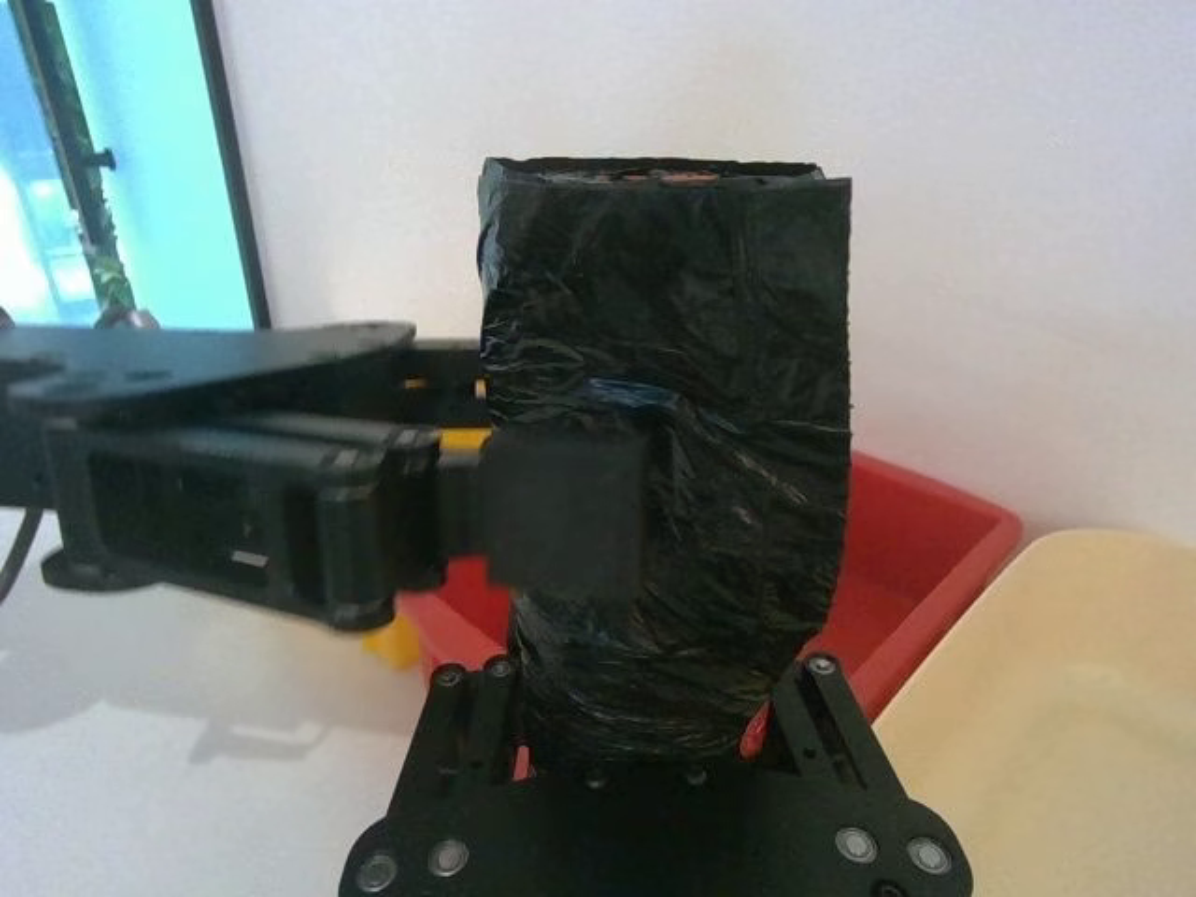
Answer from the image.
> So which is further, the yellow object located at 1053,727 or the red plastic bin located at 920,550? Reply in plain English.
When the yellow object located at 1053,727 and the red plastic bin located at 920,550 are compared by camera distance, the farther is the red plastic bin.
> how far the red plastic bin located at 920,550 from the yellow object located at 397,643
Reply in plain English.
distance from the red plastic bin located at 920,550 to the yellow object located at 397,643 is roughly 262mm
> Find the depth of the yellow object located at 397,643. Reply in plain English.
The yellow object located at 397,643 has a depth from the camera of 337mm.
